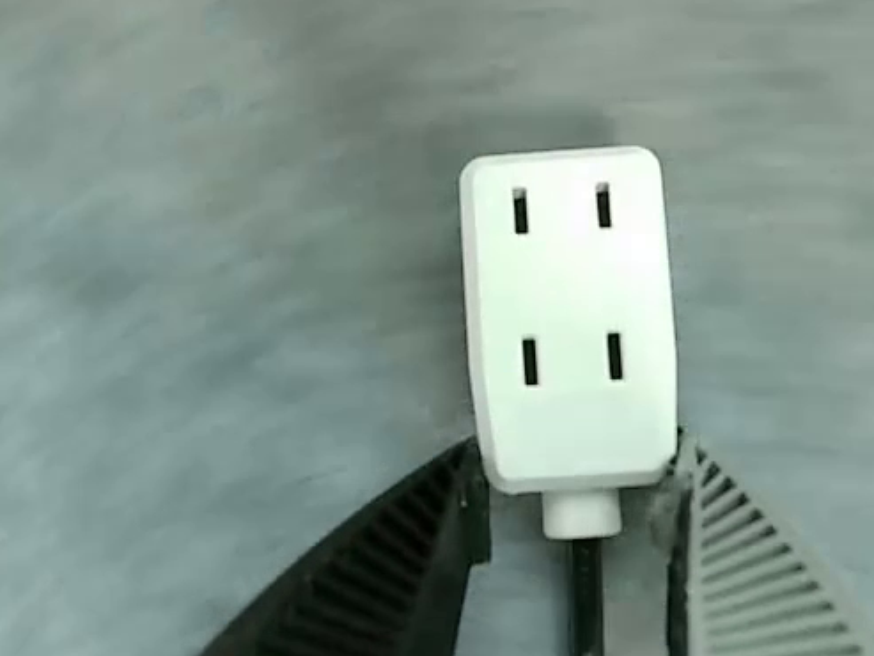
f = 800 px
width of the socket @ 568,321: 3.1 centimetres
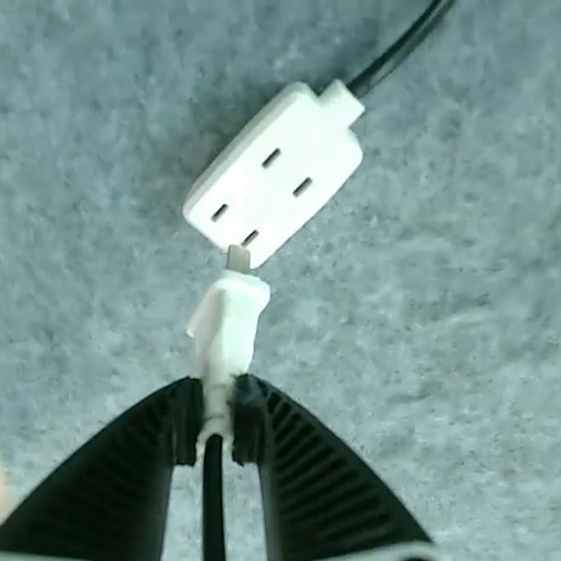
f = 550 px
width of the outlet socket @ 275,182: 3.1 centimetres
